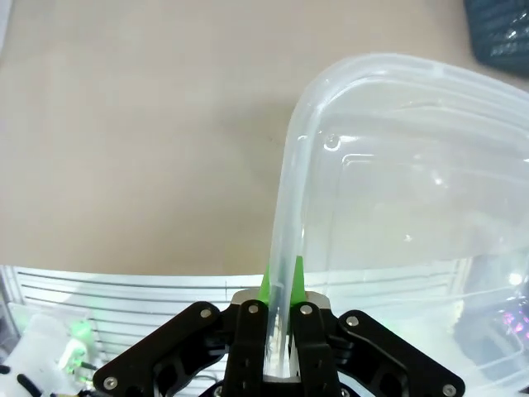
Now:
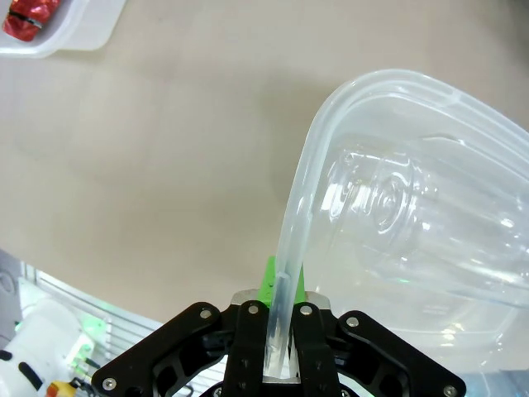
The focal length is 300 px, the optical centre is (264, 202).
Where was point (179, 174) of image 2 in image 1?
[70, 121]
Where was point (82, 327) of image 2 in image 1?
[70, 331]
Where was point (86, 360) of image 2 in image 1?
[81, 364]
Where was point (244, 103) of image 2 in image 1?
[100, 45]
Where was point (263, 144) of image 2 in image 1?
[122, 68]
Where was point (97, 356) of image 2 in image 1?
[93, 359]
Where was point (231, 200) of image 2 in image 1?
[112, 125]
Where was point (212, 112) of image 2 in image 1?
[80, 62]
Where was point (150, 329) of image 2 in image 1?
[128, 312]
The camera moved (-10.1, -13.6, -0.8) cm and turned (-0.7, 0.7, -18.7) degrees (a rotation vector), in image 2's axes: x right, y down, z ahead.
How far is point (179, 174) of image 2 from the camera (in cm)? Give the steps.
Same point in image 1: (70, 121)
Lens distortion: too large to triangulate
Depth ≈ 29.1 cm
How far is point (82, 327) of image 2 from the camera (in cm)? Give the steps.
Same point in image 1: (70, 331)
Lens distortion: too large to triangulate
Depth ≈ 50.6 cm
